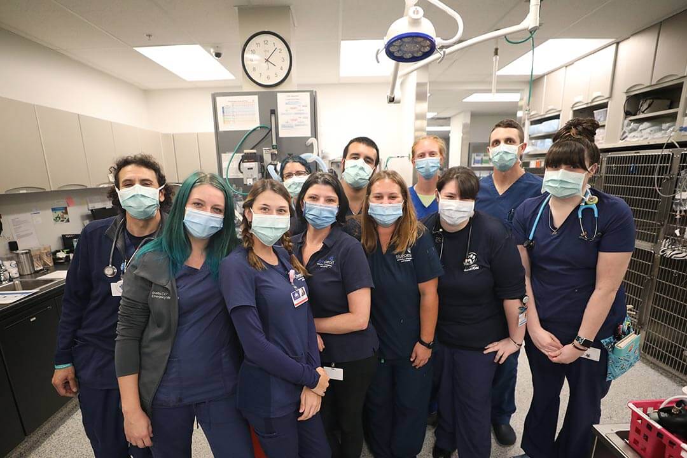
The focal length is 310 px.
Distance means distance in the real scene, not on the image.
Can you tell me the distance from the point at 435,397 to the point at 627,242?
4.34 feet

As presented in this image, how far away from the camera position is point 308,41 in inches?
132

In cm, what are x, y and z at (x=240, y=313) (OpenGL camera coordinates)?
(-36, -30, -108)

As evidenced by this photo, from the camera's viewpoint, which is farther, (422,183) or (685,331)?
(685,331)

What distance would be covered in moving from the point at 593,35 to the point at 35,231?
6.15 m

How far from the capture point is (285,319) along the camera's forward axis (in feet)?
3.84

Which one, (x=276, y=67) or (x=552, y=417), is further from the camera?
(x=276, y=67)

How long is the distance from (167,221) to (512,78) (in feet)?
18.5

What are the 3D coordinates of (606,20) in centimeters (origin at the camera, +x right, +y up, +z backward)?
(259, 206, -304)

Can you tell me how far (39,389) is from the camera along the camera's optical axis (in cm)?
211

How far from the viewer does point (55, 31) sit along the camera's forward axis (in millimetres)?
2859

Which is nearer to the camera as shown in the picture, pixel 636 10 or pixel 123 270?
pixel 123 270

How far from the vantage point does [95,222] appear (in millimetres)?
1327

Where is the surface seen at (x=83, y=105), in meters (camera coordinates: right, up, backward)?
(-3.15, 1.49, -3.75)

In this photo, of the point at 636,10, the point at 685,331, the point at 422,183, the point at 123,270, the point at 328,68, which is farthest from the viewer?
the point at 328,68

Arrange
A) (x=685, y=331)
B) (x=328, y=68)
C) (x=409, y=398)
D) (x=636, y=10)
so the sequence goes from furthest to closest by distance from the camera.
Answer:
(x=328, y=68)
(x=636, y=10)
(x=685, y=331)
(x=409, y=398)

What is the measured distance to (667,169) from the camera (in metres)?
2.44

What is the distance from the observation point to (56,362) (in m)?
1.34

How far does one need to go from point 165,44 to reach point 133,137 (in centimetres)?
115

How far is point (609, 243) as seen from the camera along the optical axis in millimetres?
1327

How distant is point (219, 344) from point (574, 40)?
497 centimetres

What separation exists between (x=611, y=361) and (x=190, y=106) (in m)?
5.80

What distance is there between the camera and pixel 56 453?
77.0 inches
